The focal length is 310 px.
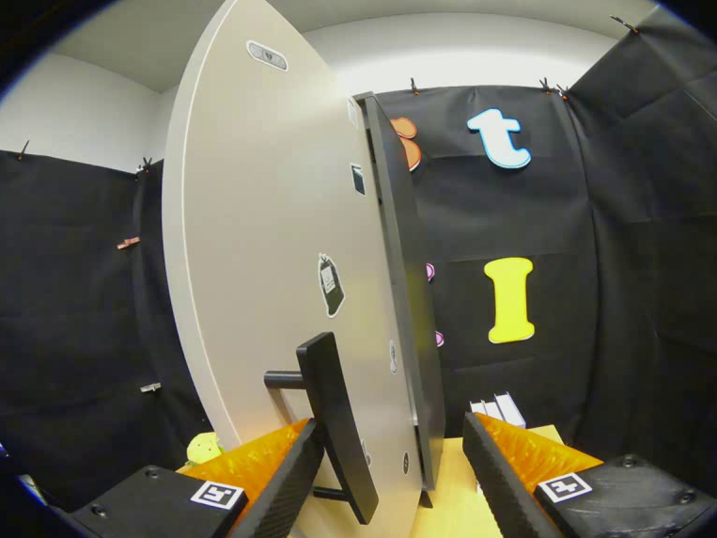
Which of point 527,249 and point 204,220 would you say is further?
point 527,249

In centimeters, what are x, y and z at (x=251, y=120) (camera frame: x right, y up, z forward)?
(-6.6, 10.2, 15.7)

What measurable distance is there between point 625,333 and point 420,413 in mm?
696

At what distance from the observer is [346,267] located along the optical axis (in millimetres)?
258

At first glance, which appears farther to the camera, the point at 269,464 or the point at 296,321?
the point at 296,321

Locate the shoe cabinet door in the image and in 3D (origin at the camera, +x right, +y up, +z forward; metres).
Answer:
[270, 248], at (-0.049, 0.013, 0.164)

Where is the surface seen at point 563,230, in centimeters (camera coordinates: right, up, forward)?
(57.2, 13.6, 72.8)

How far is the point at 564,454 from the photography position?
2.78 inches

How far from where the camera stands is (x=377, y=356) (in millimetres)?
288

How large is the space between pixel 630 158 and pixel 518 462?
0.93m

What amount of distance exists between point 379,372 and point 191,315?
21.9 cm

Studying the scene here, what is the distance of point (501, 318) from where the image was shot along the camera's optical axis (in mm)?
775

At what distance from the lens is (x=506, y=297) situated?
2.531 ft

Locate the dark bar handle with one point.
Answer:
[337,428]

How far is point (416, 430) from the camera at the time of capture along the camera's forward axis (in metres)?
0.38

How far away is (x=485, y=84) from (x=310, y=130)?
3.112 ft

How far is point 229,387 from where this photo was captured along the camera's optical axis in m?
0.11

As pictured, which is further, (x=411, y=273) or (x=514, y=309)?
(x=514, y=309)

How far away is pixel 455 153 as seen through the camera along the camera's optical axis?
0.80m
